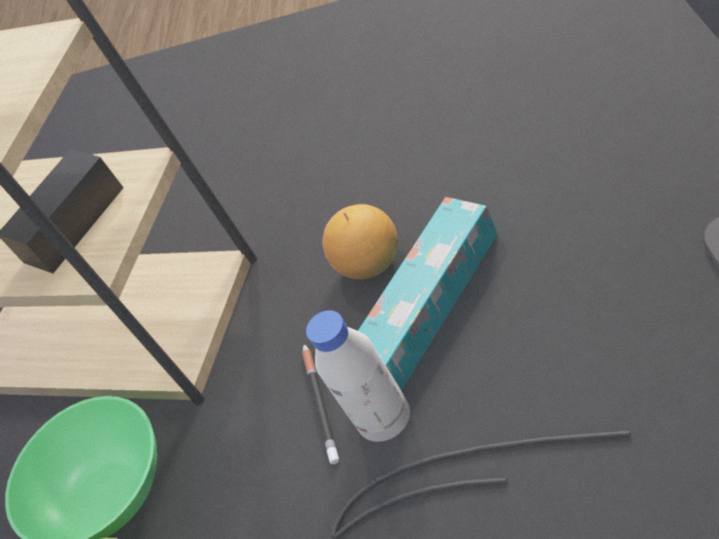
- the bottle real width (cm): 4.8
- closest to lens, the bowl or the bottle: bottle
